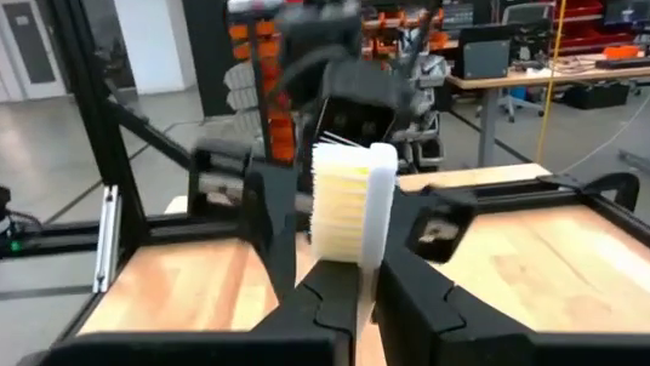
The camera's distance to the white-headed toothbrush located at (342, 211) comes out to 0.3 ft.
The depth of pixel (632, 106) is 12.7 ft.
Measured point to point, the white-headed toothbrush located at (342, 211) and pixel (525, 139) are 11.8 ft apart.
